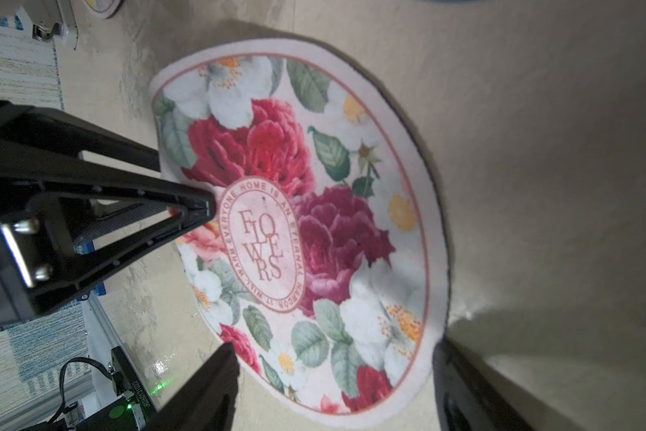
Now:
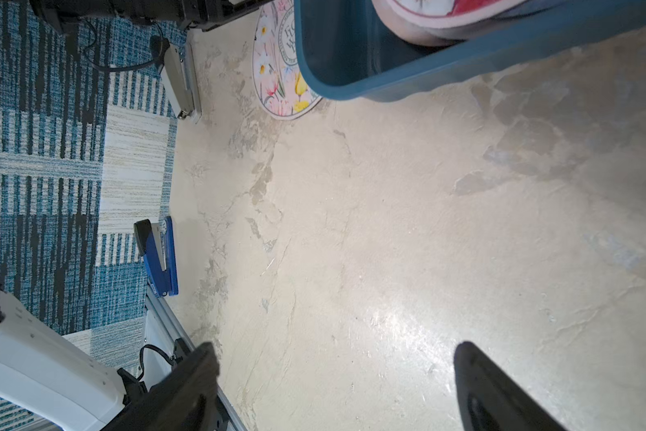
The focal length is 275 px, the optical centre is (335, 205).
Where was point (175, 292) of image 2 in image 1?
[102, 291]
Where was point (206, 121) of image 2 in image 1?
[86, 42]
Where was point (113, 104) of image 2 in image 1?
out of view
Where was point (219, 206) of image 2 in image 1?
hidden
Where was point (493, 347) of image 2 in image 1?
out of view
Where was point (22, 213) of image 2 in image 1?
out of view
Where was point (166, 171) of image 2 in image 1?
hidden
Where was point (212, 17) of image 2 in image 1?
moved
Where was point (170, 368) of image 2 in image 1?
[110, 381]
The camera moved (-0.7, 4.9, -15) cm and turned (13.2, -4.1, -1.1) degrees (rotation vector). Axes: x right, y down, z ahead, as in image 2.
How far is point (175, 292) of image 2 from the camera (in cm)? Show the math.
Same point in image 1: (102, 291)
Lens distortion: small
Corrected for the turn = (102, 291) rotated by (-13.2, 4.1, 1.1) degrees = (111, 355)
Parallax in x = 111 - 175 = -64 px
Pixels from centre = 111 - 335 = -224 px
Depth = (focal length * move right - pixels from centre * move ahead) / parallax = (275 * (-0.7) - (-224) * (-15)) / (-64) = (-192.5 - 3360) / (-64) = -3552.5 / (-64) = 55.5 cm
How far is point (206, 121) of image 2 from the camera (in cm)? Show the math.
Same point in image 1: (86, 42)
Lens distortion: small, but non-square pixels can throw off triangulation
Estimated depth ≈ 47.3 cm
